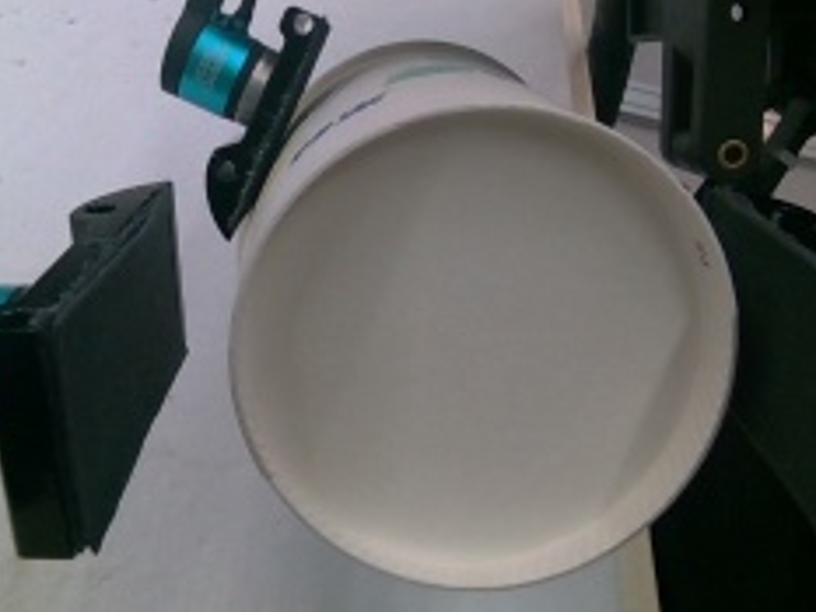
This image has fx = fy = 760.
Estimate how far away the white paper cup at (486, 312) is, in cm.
7.8
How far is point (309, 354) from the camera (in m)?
0.078
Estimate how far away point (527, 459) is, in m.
0.082
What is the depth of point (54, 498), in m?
0.077
